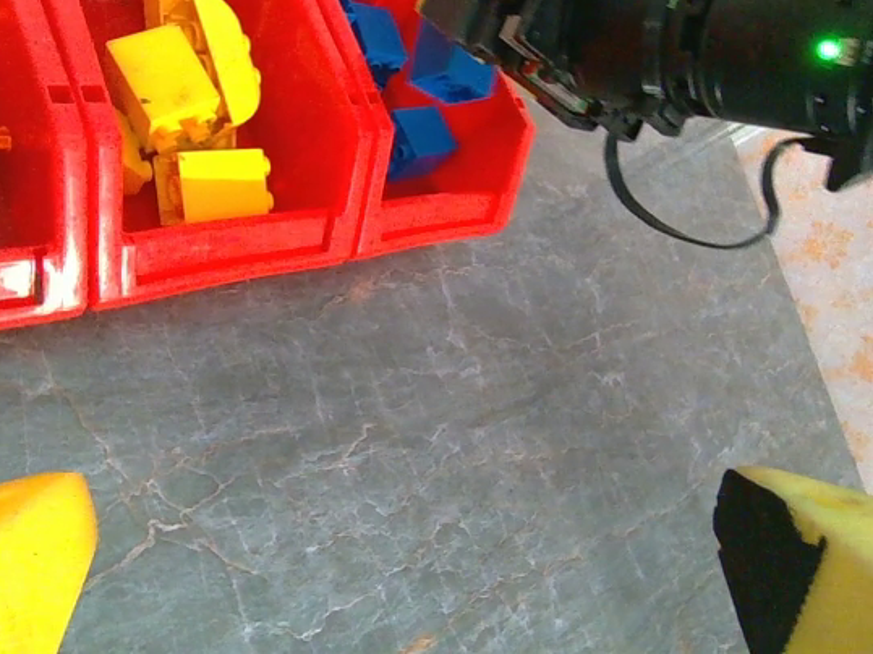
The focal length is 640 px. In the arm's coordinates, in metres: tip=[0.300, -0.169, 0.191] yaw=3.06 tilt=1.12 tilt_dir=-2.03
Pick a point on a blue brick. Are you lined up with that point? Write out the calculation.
Blue brick: at (423, 140)
Where the gripper would land if lowered vertically: (92, 582)
Offset right in the image ≈ 0.120 m
Offset up in the image ≈ 0.236 m
Image right, in the arm's axes = (cos(yaw), sin(yaw)) = (cos(3.06), sin(3.06)) = (-0.997, 0.082)
Image up, in the arm's axes = (-sin(yaw), cos(yaw)) = (-0.082, -0.997)
Move = offset right · image right + offset up · image up = 0.120 · (-0.997, 0.082) + 0.236 · (-0.082, -0.997) = (-0.139, -0.225) m
Goal = tip + move = (0.300, -0.169) + (-0.139, -0.225) = (0.161, -0.394) m
Distance to move = √((-0.139)² + (-0.225)²) = 0.264 m
Lined up (within 0.02 m)? 0.264 ≥ 0.02, so no
